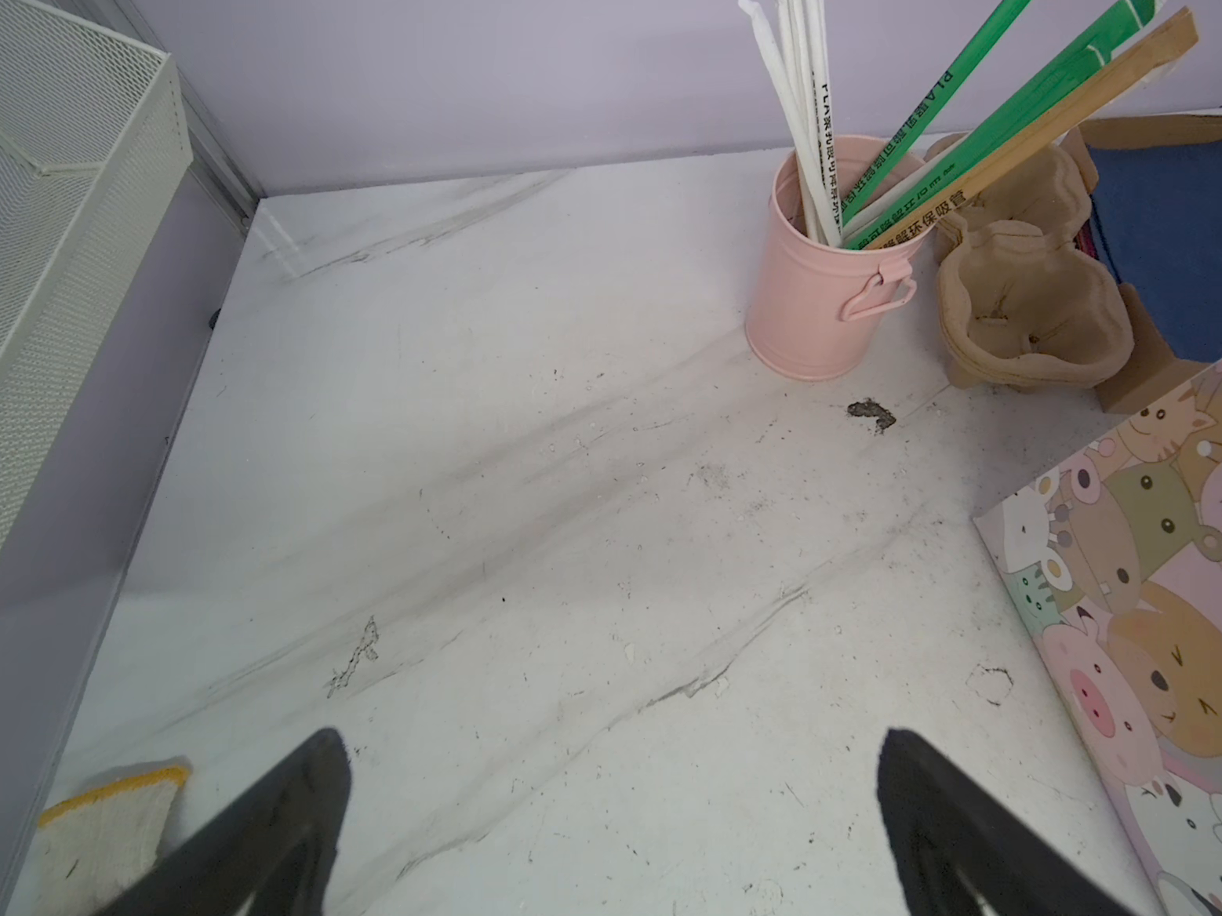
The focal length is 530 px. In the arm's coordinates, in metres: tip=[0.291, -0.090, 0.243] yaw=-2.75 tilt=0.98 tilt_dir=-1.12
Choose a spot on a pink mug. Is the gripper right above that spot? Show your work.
Pink mug: pixel (823, 296)
Where the gripper would land: (645, 778)
Gap right in the image ≈ 0.117 m
Gap up in the image ≈ 0.234 m
Image right, in the arm's axes = (cos(yaw), sin(yaw)) = (cos(-2.75), sin(-2.75)) = (-0.924, -0.382)
Image up, in the arm's axes = (-sin(yaw), cos(yaw)) = (0.382, -0.924)
Move = gap right × image right + gap up × image up = 0.117 × (-0.924, -0.382) + 0.234 × (0.382, -0.924) = (-0.019, -0.261) m
Target = tip + move = (0.291, -0.090) + (-0.019, -0.261) = (0.272, -0.351) m
Length of the move = √((-0.019)² + (-0.261)²) = 0.262 m
Lined up (within 0.02 m)? 0.262 ≥ 0.02, so no
